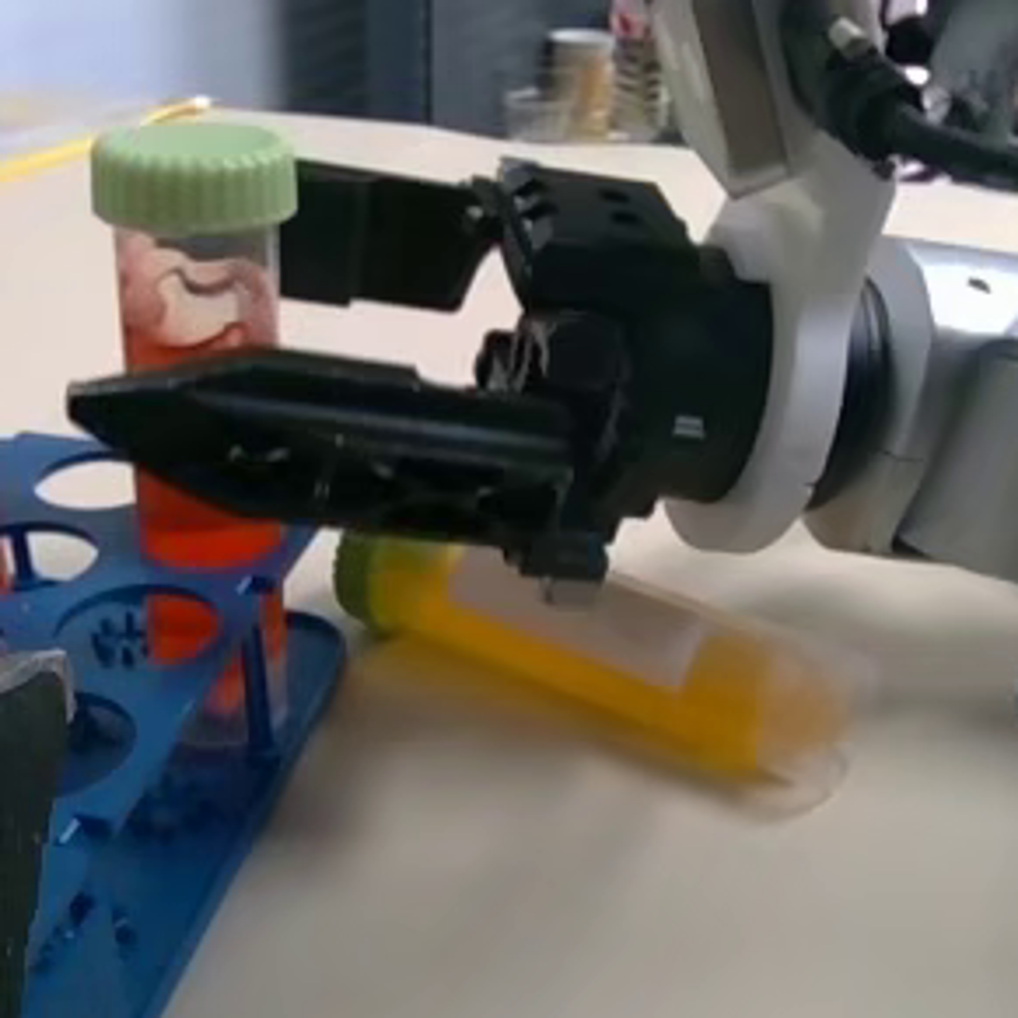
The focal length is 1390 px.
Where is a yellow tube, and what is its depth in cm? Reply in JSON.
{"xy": [694, 680], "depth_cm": 27.1}
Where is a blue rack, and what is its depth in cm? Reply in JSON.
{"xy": [113, 932], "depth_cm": 22.5}
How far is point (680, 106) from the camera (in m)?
0.234
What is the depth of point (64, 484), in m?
0.344
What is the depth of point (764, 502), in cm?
25.4
